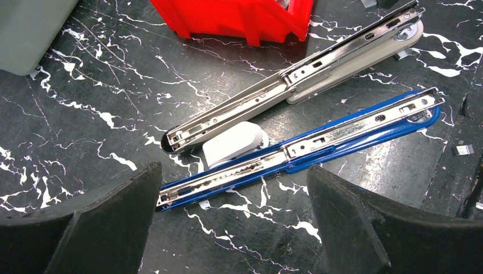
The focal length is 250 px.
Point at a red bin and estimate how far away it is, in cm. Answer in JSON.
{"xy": [257, 20], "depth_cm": 24.3}
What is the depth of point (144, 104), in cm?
30.0
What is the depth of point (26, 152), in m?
0.324
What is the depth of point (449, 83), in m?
0.232
